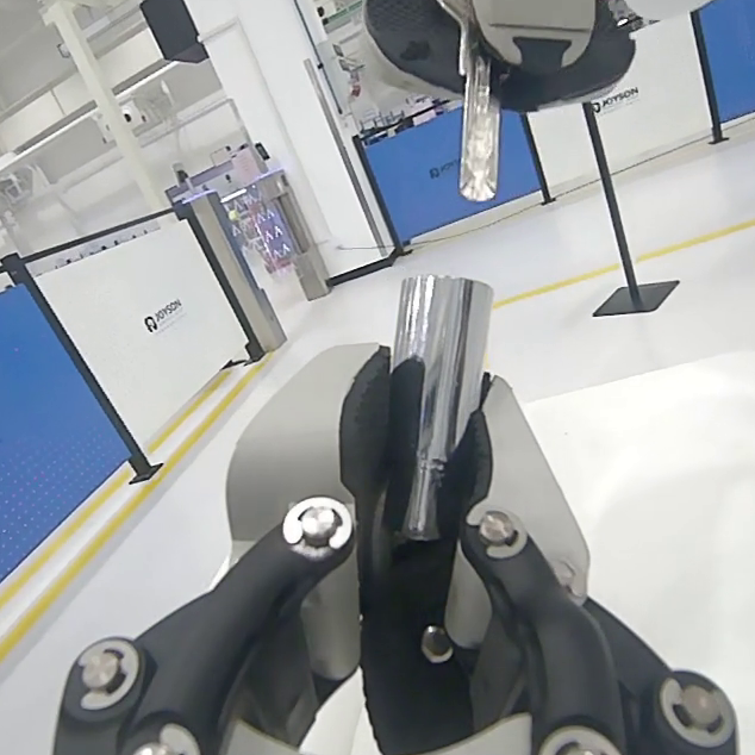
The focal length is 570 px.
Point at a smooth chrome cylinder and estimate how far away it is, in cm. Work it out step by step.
Pixel: (443, 314)
Edges: (415, 539), (448, 278)
Size in the image = sqrt((448 - 415)**2 + (539 - 278)**2) = 263 px
Physical size ~ 5.1 cm
Distance from the camera = focal length * physical size / size in the image = 570 * 5.1 / 263 = 11.1 cm
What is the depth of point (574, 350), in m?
2.24
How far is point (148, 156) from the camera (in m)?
5.57
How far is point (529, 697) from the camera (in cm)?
7.0
